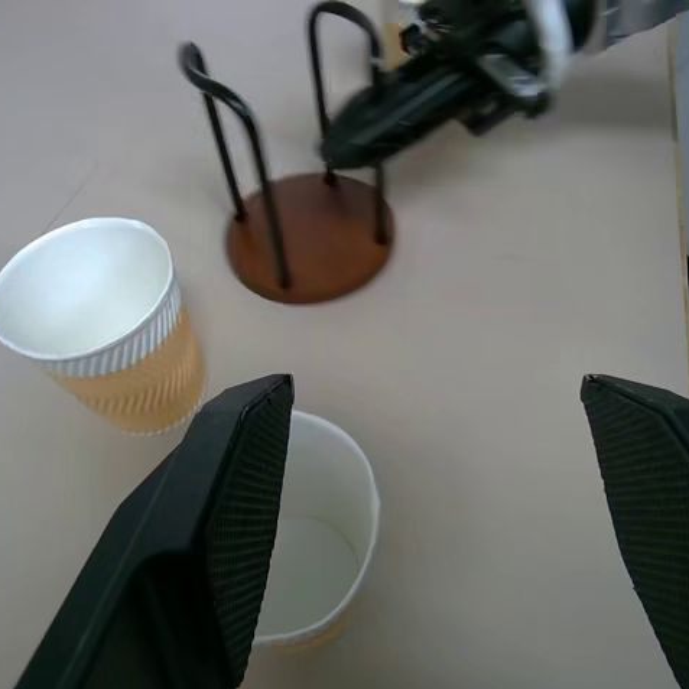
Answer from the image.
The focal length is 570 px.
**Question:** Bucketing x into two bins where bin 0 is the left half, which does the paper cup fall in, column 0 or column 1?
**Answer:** Column 0.

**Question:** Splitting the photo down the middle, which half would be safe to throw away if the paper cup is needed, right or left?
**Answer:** Right.

